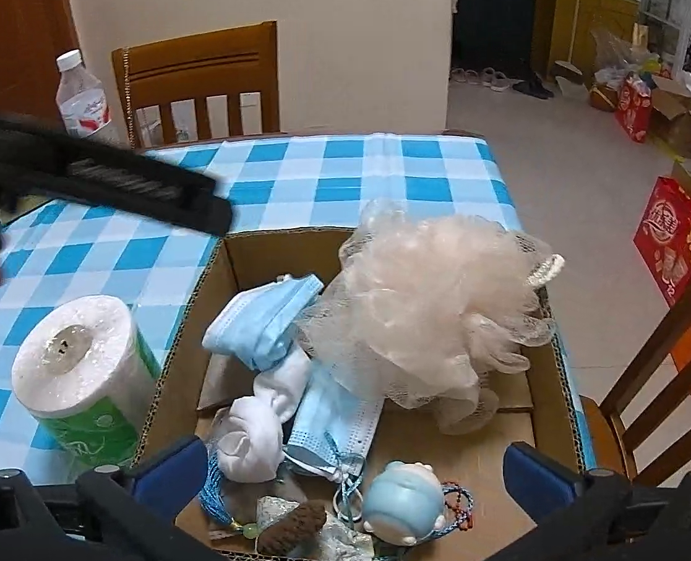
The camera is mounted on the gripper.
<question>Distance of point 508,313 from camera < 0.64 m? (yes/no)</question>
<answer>Yes</answer>
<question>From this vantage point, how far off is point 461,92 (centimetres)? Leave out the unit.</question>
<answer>295</answer>
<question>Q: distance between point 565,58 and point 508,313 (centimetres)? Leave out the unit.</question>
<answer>376</answer>
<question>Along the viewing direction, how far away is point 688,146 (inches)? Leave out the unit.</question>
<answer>92</answer>
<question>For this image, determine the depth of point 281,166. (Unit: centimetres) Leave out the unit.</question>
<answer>63</answer>
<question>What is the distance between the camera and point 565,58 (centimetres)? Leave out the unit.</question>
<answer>310</answer>
